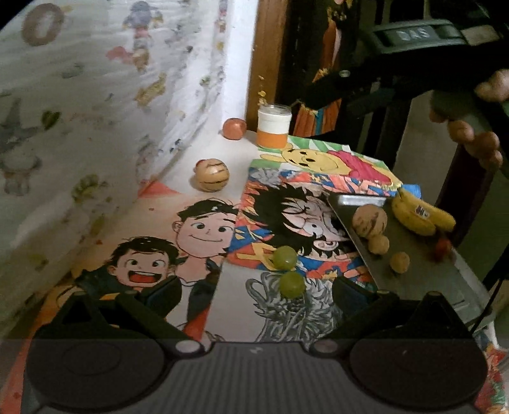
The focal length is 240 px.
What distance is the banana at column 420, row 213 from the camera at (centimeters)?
34.8 centimeters.
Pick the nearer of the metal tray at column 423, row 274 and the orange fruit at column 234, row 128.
The metal tray.
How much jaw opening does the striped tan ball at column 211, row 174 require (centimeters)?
5.6 centimeters.
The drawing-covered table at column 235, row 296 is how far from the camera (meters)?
0.215 meters.
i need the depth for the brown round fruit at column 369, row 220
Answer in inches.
11.7 inches.
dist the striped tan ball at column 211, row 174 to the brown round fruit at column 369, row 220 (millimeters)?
239 millimeters.
